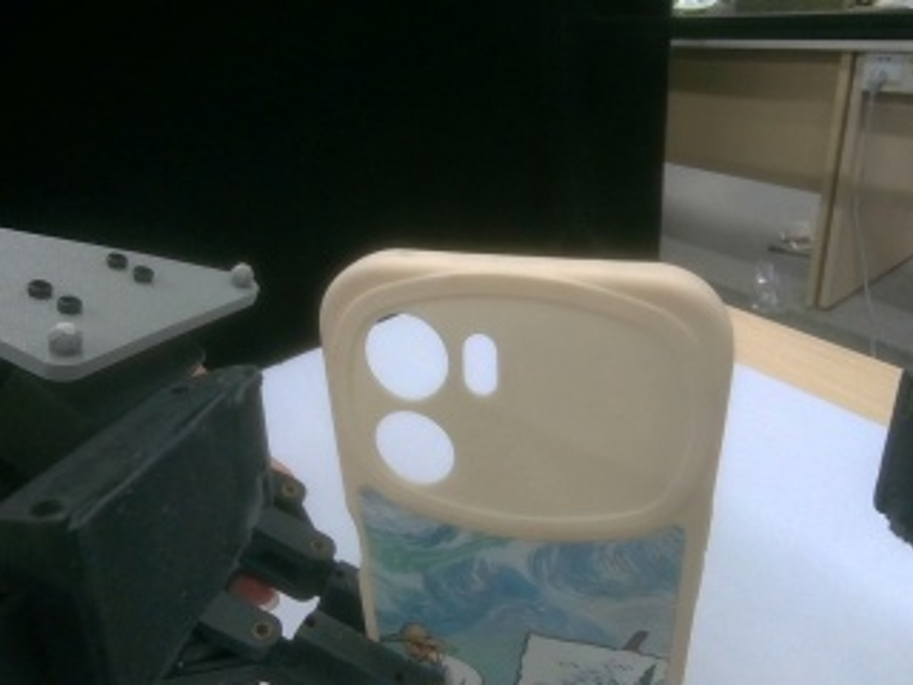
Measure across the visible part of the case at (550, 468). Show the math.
Actual size ~ 7.6 cm
Endpoints: (343, 468), (714, 468)
Size in pixels = 714 - 343 = 371 px
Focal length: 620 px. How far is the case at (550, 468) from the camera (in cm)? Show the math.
Distance = focal length * actual size / size in pixels = 620 * 7.6 / 371 = 12.7 cm
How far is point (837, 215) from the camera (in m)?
1.603
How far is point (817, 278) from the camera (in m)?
1.711
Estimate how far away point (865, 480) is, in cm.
33.3
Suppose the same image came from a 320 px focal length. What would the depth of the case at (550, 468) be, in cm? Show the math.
Distance = focal length * actual size / size in pixels = 320 * 7.6 / 371 = 6.6 cm
